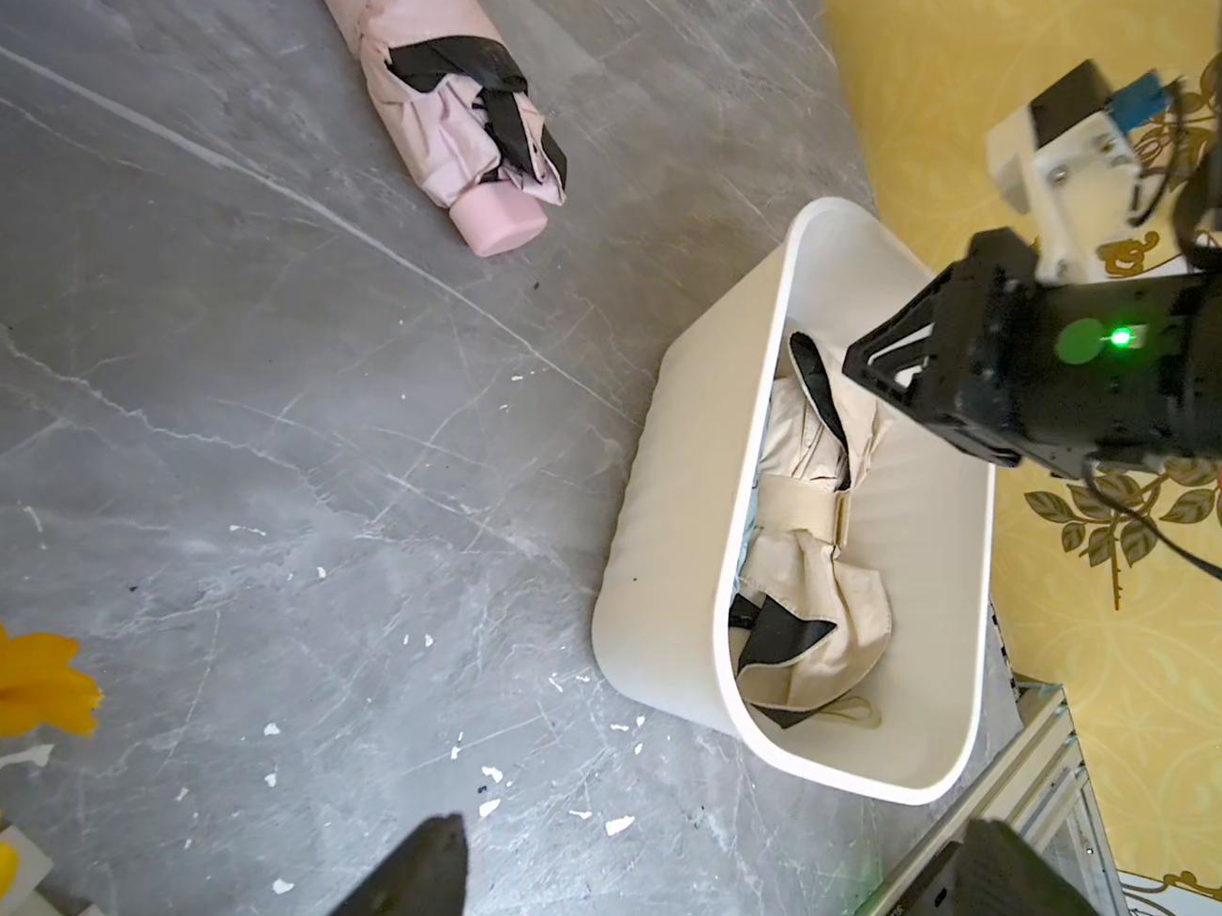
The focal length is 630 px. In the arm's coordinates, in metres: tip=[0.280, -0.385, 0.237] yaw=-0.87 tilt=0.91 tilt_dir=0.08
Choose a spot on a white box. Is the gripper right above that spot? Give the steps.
White box: pixel (839, 275)
Where the gripper would land: (389, 722)
Error right in the image ≈ 0.183 m
Error up in the image ≈ 0.217 m
Image right, in the arm's axes = (cos(yaw), sin(yaw)) = (cos(-0.87), sin(-0.87)) = (0.645, -0.764)
Image up, in the arm's axes = (-sin(yaw), cos(yaw)) = (0.764, 0.645)
Move = error right * image right + error up * image up = 0.183 * (0.645, -0.764) + 0.217 * (0.764, 0.645) = (0.284, 0.000) m
Goal = tip + move = (0.280, -0.385) + (0.284, 0.000) = (0.564, -0.385) m
Length of the move = sqrt(0.284^2 + 0.000^2) = 0.284 m
Lined up (within 0.02 m)? 0.284 >= 0.02, so no
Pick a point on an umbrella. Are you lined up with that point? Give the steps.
Umbrella: pixel (445, 80)
Where the gripper would land: (389, 722)
Error right in the image ≈ -0.014 m, after correcting for the viewing angle (in raw pixels, the point is right of the landing spot)
Error up in the image ≈ 0.266 m
Image right, in the arm's axes = (cos(yaw), sin(yaw)) = (cos(-0.87), sin(-0.87)) = (0.645, -0.764)
Image up, in the arm's axes = (-sin(yaw), cos(yaw)) = (0.764, 0.645)
Move = error right * image right + error up * image up = -0.014 * (0.645, -0.764) + 0.266 * (0.764, 0.645) = (0.194, 0.182) m
Goal = tip + move = (0.280, -0.385) + (0.194, 0.182) = (0.474, -0.203) m
Length of the move = sqrt(0.194^2 + 0.182^2) = 0.266 m
Lined up (within 0.02 m)? 0.266 >= 0.02, so no
